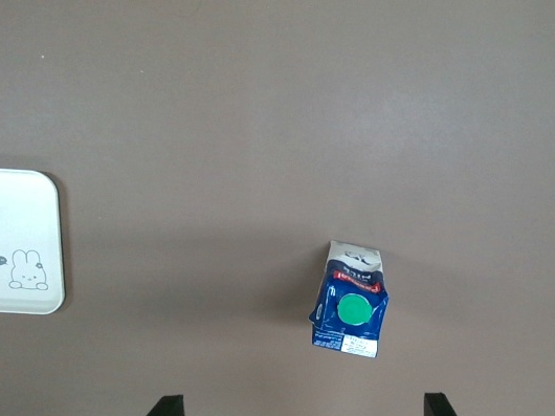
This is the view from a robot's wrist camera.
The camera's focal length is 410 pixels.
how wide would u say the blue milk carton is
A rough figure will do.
7 centimeters.
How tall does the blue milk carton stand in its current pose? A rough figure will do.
21 centimeters.
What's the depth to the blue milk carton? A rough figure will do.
42 centimeters.
